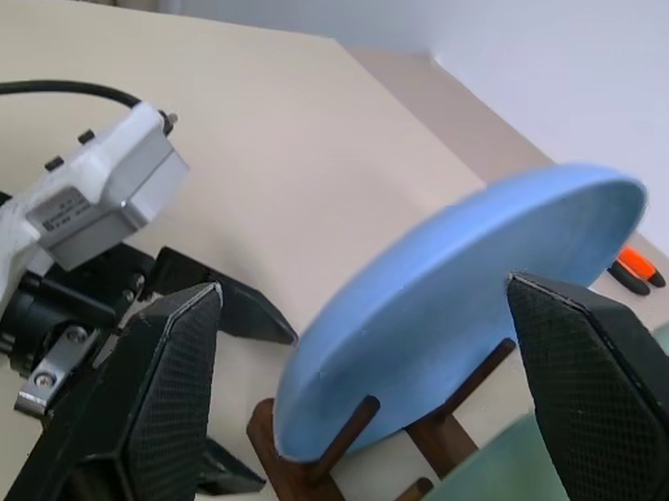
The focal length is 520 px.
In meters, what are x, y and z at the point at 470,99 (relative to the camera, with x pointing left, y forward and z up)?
(-0.210, 0.810, 0.234)

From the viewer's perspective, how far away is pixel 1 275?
0.570 feet

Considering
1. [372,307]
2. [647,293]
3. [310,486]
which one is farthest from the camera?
[647,293]

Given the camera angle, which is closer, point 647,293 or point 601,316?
point 601,316

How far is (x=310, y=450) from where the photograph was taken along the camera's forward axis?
236mm

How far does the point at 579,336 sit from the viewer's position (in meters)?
0.08

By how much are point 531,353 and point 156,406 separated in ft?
0.22

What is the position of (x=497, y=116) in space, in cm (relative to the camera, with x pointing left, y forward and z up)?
(-24.8, 79.6, 20.4)

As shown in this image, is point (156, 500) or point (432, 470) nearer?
point (156, 500)

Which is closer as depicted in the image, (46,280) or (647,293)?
(46,280)

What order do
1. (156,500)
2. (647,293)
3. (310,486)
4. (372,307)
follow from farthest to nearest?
(647,293), (310,486), (372,307), (156,500)

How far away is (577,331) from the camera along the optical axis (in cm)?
7.7

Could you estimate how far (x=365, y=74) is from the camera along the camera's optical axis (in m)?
0.74

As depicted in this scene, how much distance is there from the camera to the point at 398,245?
0.15 m

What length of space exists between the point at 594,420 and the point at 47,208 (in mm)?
166

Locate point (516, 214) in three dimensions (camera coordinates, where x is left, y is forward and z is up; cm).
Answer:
(-5.2, 14.9, 1.0)

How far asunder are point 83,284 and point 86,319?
15mm

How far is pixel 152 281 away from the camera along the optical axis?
0.803 ft

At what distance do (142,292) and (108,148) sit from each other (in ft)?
0.31

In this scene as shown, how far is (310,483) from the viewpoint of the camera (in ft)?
0.81

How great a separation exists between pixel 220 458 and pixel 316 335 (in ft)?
0.33

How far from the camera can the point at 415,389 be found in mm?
285

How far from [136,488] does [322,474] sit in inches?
7.97
